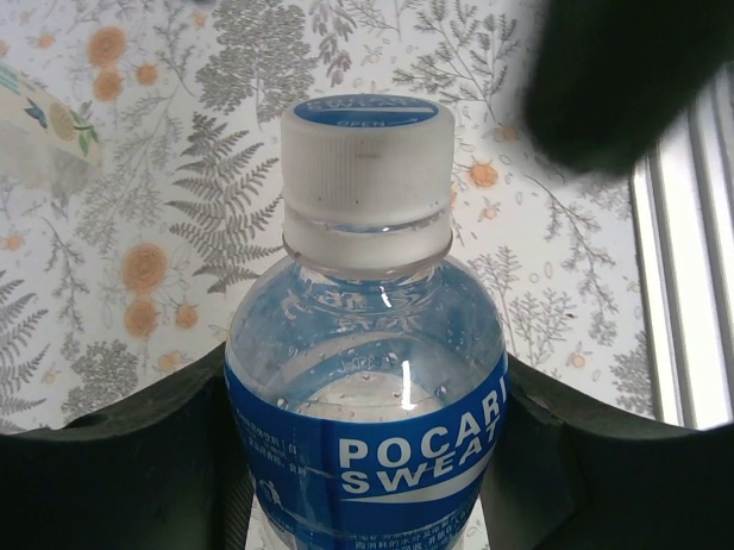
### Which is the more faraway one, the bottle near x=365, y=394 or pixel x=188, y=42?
Pixel x=188, y=42.

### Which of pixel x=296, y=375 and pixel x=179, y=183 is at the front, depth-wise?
Pixel x=296, y=375.

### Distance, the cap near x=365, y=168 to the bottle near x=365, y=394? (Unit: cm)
3.7 cm.

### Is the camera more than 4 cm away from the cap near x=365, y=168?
Yep.

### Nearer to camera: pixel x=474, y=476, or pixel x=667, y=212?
Pixel x=474, y=476.

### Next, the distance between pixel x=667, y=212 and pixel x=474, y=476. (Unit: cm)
31.2 cm.

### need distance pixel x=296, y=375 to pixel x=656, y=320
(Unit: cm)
31.0 cm.

